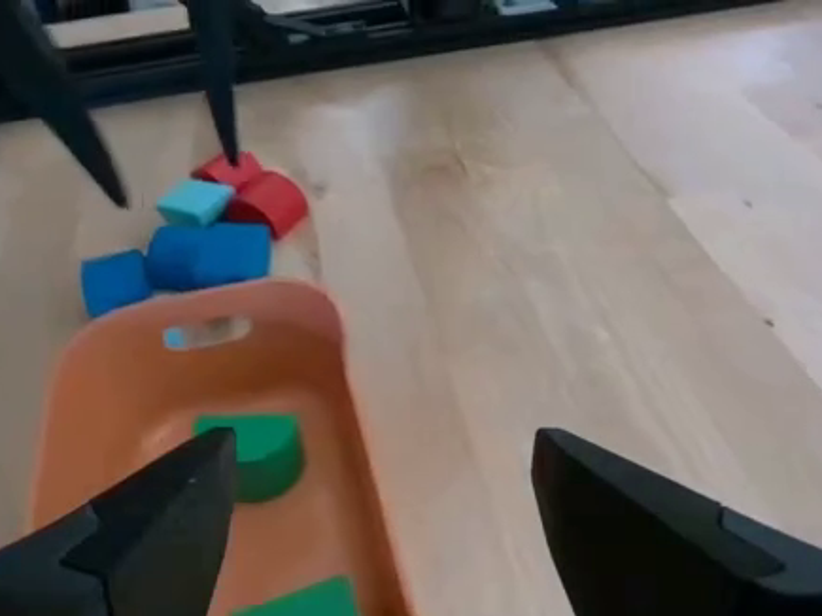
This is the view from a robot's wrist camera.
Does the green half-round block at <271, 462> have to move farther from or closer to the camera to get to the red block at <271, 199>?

farther

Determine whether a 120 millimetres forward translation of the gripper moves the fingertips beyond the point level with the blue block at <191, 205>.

no

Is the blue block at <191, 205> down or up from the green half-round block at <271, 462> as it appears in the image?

up

